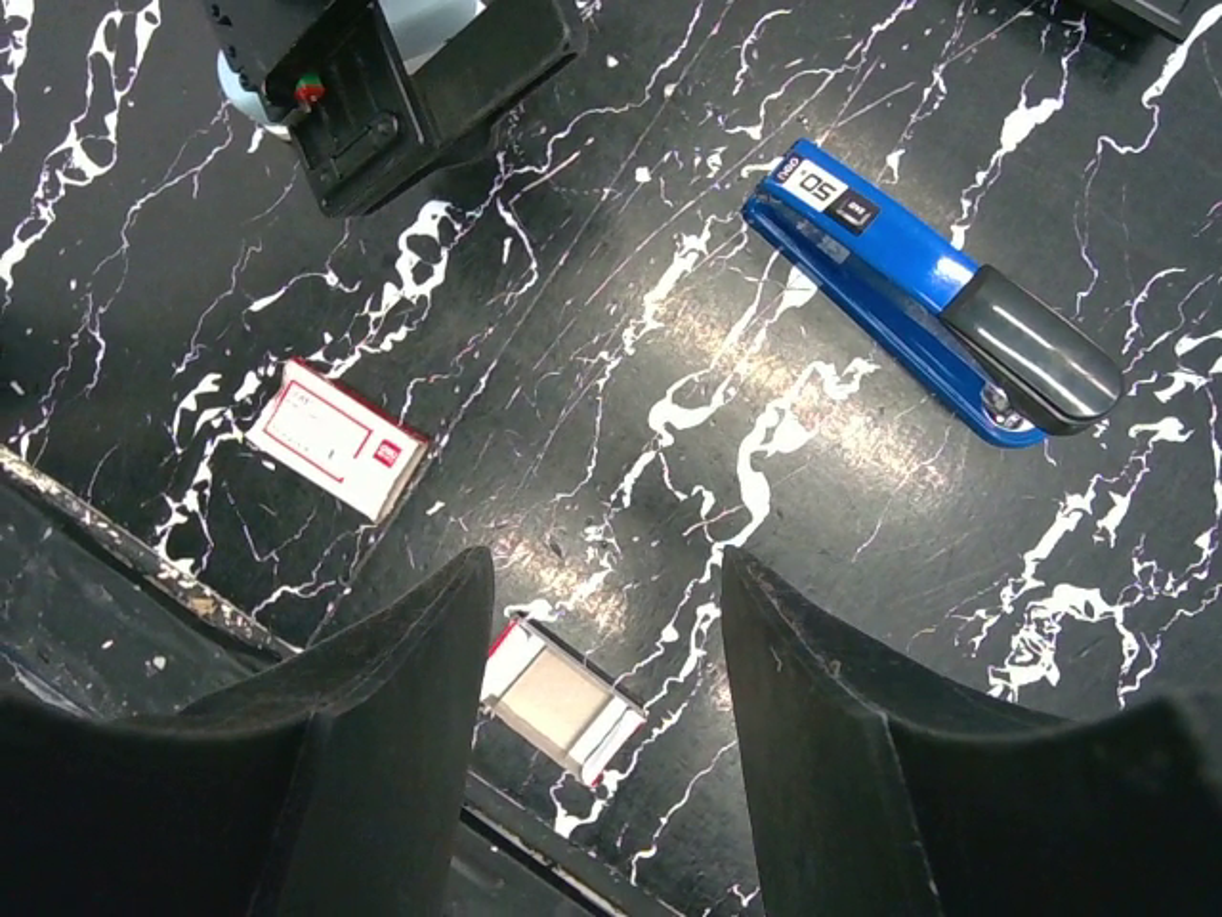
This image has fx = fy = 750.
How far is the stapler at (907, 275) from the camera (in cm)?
26.2
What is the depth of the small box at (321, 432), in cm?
32.0
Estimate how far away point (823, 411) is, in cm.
31.1
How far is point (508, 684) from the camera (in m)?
0.320
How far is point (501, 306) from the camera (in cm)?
31.9
